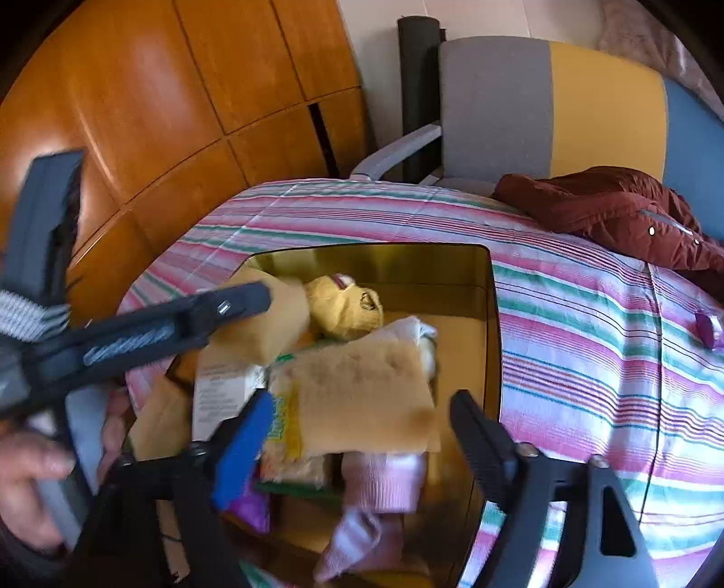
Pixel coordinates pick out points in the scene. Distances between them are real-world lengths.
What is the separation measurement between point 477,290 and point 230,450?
0.245m

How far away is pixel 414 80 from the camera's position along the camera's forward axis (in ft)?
2.346

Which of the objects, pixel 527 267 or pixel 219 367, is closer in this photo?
pixel 219 367

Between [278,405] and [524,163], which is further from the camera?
[524,163]

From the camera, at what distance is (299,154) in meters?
0.926

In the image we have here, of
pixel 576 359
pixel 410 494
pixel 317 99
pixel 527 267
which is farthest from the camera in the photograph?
pixel 317 99

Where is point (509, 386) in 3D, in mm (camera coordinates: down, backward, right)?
(54, -190, 116)

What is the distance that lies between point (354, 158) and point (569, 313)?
1199 mm

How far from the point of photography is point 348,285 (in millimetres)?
246

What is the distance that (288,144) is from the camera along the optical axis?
2.858 feet

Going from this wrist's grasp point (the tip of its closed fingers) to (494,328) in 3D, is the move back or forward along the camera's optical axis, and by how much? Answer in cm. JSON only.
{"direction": "forward", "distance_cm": 4.8}

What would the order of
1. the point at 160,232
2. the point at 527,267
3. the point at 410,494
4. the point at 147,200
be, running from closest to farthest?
the point at 410,494 → the point at 527,267 → the point at 147,200 → the point at 160,232

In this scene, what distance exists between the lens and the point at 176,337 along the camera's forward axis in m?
0.083

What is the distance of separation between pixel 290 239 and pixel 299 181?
10.51 inches

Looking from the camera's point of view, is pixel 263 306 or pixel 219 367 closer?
pixel 263 306

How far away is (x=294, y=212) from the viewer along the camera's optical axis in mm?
474

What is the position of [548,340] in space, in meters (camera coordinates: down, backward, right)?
(0.020, -0.201, 0.162)

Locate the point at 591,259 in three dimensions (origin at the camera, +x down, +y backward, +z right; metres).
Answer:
(-0.068, -0.239, 0.270)

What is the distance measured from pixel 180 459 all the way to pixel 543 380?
23.3 centimetres

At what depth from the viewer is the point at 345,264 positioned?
29.2 cm

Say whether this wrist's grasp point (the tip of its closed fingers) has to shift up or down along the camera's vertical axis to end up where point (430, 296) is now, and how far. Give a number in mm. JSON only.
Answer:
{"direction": "up", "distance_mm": 57}

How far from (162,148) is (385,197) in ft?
2.211

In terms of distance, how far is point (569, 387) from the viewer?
0.171 meters

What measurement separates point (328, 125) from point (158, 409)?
46.02 inches

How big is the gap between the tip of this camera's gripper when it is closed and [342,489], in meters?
0.074

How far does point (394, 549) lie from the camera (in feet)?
0.404

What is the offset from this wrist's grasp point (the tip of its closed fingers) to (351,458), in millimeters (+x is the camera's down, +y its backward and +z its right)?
(42, -12, -6)
